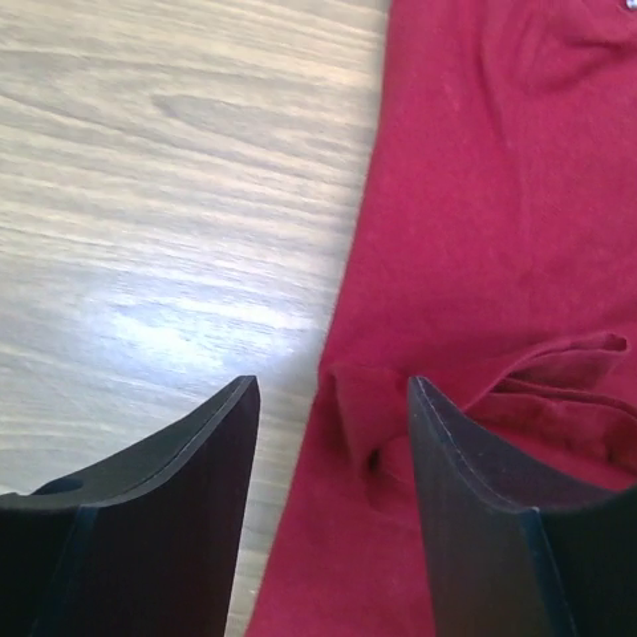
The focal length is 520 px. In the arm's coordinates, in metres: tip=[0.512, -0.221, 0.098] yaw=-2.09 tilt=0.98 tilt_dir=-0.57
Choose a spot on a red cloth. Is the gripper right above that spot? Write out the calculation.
Red cloth: at (564, 255)
Going straight down, the gripper lands at: (326, 386)
Gap right in the image: about 0.104 m
Gap up in the image: about 0.056 m
Image right, in the arm's axes = (cos(yaw), sin(yaw)) = (cos(-2.09), sin(-2.09)) = (-0.496, -0.868)
Image up, in the arm's axes = (-sin(yaw), cos(yaw)) = (0.868, -0.496)
Move = gap right * image right + gap up * image up = 0.104 * (-0.496, -0.868) + 0.056 * (0.868, -0.496) = (-0.003, -0.118) m
New position = tip + move = (0.512, -0.221) + (-0.003, -0.118) = (0.509, -0.339) m
Distance to move = sqrt((-0.003)^2 + (-0.118)^2) = 0.118 m
Lined up (within 0.02 m)? 0.118 >= 0.02, so no
